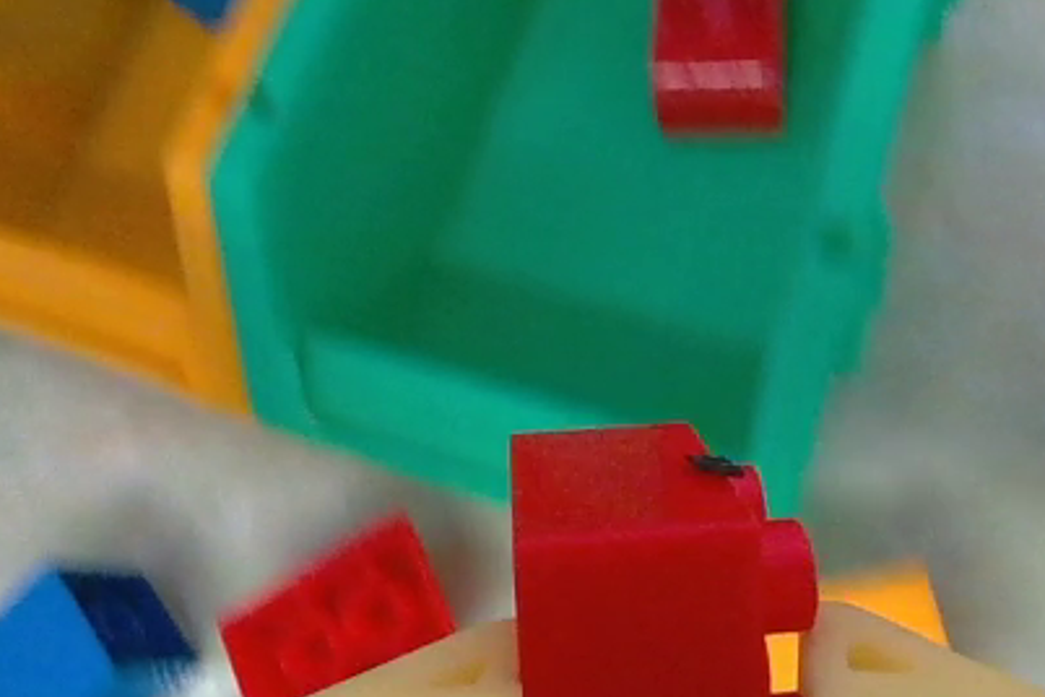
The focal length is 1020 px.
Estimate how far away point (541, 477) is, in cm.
7.8
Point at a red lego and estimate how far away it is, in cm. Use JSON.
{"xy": [367, 604], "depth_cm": 21.9}
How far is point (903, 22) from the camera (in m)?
0.175
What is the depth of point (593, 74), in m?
0.271
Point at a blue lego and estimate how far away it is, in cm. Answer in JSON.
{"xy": [55, 677], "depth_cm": 21.5}
